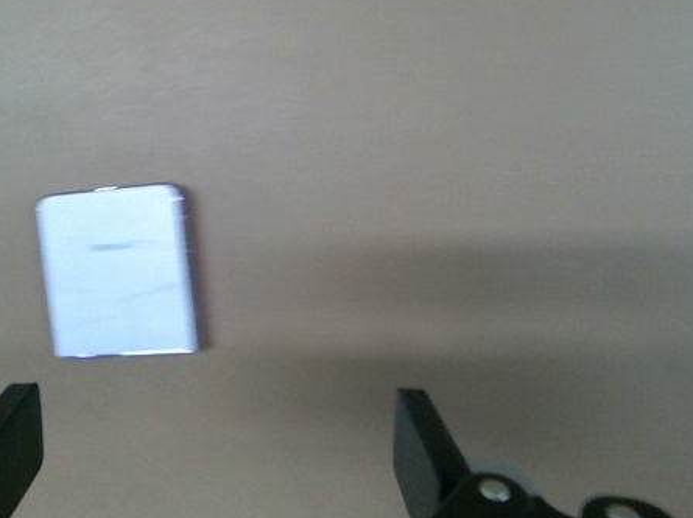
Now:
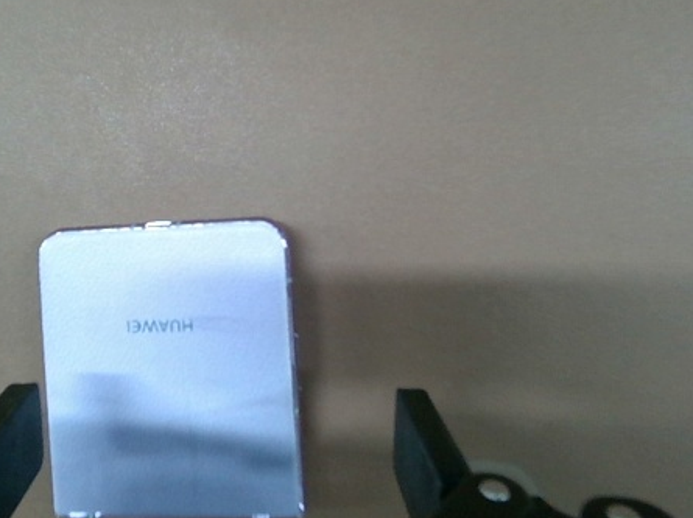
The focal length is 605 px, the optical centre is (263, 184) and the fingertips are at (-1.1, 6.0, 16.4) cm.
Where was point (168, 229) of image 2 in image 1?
[114, 192]
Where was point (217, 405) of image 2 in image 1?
[142, 291]
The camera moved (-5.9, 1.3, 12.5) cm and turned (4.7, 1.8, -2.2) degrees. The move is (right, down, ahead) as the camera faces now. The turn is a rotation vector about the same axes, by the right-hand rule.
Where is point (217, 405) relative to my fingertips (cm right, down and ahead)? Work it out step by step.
In image 1: (142, 291)
Lens distortion: small
Corrected for the turn = (142, 291) rotated by (-4.7, -1.8, 2.2) degrees = (115, 339)
Disparity in x = 115 - 217 = -102 px
Pixels from centre = 115 - 263 = -148 px
Depth = (focal length * move right - pixels from centre * move ahead) / disparity = (605 * (-5.9) - (-148) * 12.5) / (-102) = (-3569.5 - (-1850)) / (-102) = -1719.5 / (-102) = 16.9 cm
Right of the camera = (x - centre x) * depth / focal length = (217 - 263) * 16.9 / 605 = -1.3 cm
Down from the camera = (y - centre y) * depth / focal length = (405 - 184) * 16.9 / 605 = 6.2 cm
Offset = (right, down, depth) - fingertips = (-1.3, 6.2, 16.9) - (-1.1, 6.0, 16.4) = (-0.2, 0.2, 0.5) cm
If I closed now, would that point be between the fingertips? yes
